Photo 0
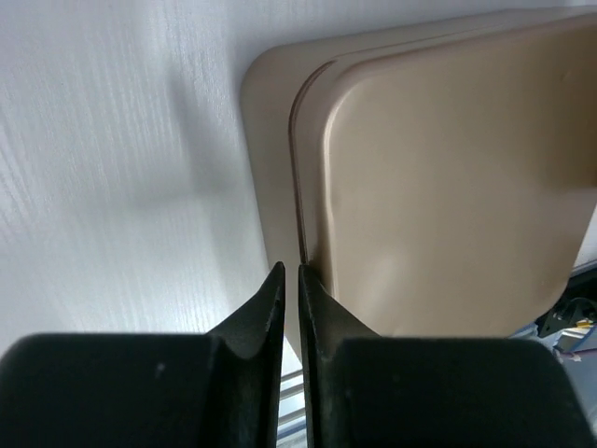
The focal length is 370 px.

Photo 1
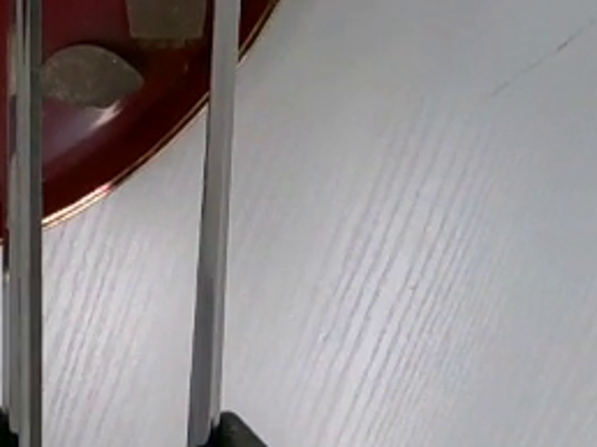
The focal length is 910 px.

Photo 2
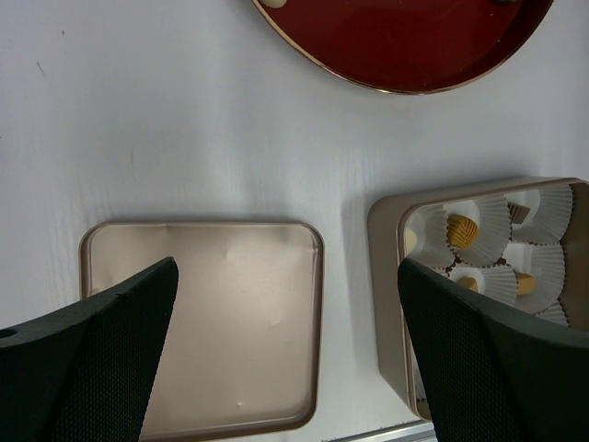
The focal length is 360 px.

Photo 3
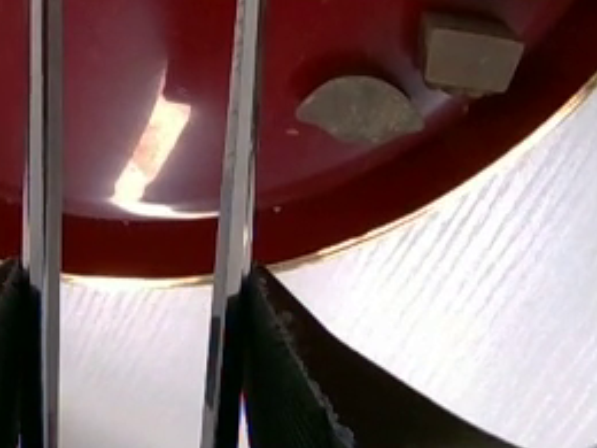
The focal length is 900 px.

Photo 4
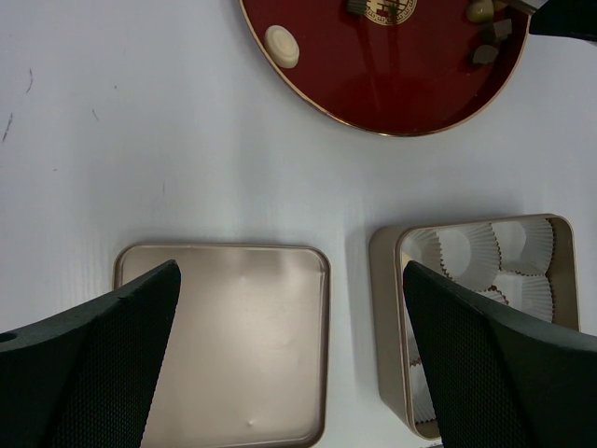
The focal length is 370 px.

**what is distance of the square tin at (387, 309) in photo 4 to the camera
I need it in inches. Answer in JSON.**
{"answer_in": 12.9}

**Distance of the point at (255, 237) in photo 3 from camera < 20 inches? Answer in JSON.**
{"answer": true}

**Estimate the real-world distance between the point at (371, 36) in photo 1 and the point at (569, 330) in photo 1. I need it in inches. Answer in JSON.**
{"answer_in": 4.6}

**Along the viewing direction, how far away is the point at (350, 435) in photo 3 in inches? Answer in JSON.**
{"answer_in": 3.2}

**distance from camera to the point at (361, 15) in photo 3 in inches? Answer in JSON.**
{"answer_in": 9.6}

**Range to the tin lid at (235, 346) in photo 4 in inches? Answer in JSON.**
{"answer_in": 12.8}

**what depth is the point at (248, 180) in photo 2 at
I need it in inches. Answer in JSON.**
{"answer_in": 11.3}

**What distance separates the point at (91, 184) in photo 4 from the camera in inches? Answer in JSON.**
{"answer_in": 11.8}

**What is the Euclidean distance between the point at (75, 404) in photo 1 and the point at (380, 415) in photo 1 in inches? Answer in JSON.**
{"answer_in": 4.1}

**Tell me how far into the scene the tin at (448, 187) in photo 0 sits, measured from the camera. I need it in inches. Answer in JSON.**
{"answer_in": 5.7}

